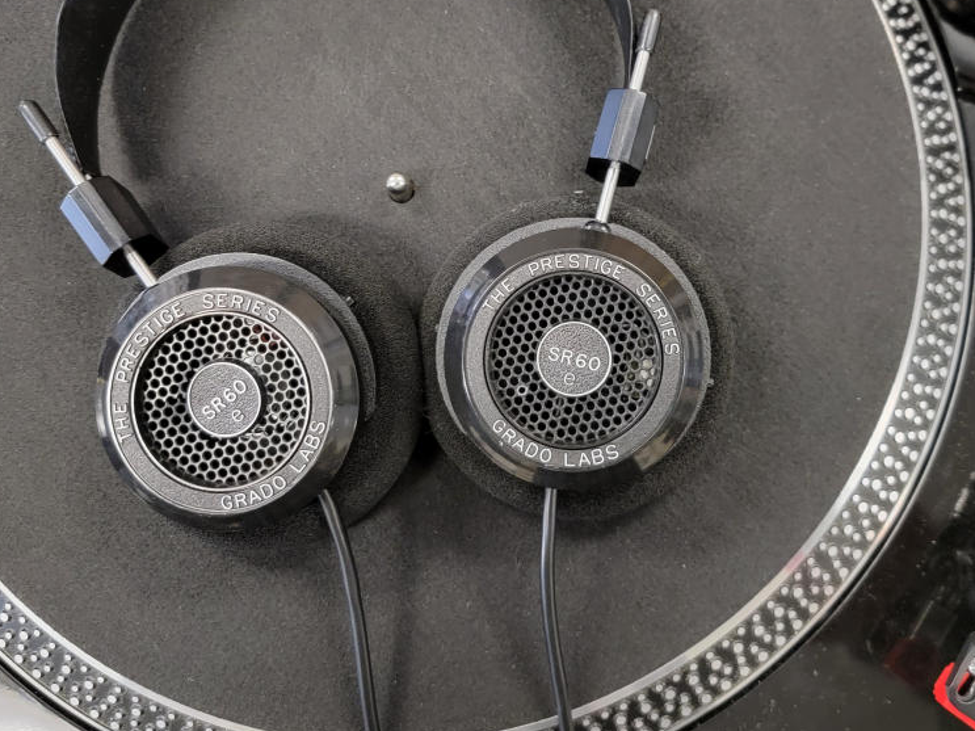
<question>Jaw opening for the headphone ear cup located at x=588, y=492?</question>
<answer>Approximately 8.6 centimeters.</answer>
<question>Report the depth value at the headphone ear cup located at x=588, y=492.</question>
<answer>Approximately 38.2 centimeters.</answer>
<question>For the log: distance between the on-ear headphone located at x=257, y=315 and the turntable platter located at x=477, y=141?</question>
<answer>Approximately 9.7 centimeters.</answer>
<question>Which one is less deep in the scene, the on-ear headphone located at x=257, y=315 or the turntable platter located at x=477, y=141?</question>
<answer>The on-ear headphone.</answer>
